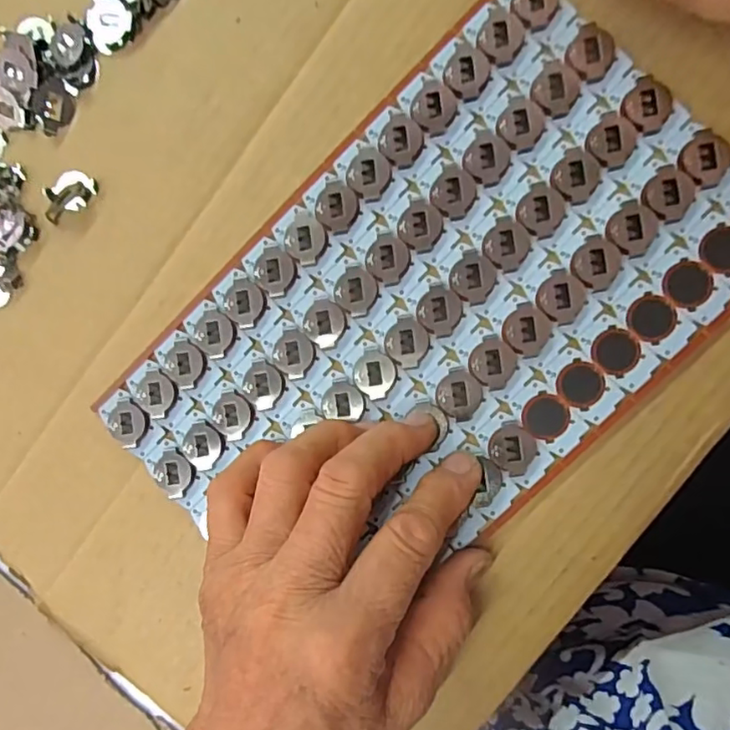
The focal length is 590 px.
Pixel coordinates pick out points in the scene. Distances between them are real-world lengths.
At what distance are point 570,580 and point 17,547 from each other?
0.241 meters

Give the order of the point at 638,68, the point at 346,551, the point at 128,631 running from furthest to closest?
the point at 638,68
the point at 128,631
the point at 346,551

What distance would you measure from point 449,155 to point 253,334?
0.107 m

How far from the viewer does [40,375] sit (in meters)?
0.261

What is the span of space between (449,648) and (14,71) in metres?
0.304

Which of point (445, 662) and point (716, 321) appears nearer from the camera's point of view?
point (445, 662)

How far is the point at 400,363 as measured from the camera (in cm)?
24.6

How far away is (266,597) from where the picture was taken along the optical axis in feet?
0.603

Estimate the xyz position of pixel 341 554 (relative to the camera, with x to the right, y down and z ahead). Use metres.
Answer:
(-0.008, 0.064, 0.190)

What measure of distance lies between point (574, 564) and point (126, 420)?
0.195 meters

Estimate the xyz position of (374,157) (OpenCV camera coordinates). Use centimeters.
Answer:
(0.2, -8.0, 25.9)

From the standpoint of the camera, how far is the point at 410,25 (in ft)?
0.898

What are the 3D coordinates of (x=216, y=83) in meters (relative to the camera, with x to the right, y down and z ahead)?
(-0.066, -0.117, 0.275)

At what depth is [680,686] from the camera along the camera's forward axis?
0.238m

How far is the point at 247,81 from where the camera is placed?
0.276 meters

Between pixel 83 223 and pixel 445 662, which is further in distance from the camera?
pixel 83 223

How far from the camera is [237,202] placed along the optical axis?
0.877ft

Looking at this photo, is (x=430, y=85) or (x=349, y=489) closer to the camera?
(x=349, y=489)

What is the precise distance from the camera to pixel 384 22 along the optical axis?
27.4cm

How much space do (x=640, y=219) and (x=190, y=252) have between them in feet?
0.596

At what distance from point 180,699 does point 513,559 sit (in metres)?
0.155

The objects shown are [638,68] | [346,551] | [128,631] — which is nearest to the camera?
[346,551]

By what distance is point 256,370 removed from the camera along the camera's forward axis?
0.249 metres
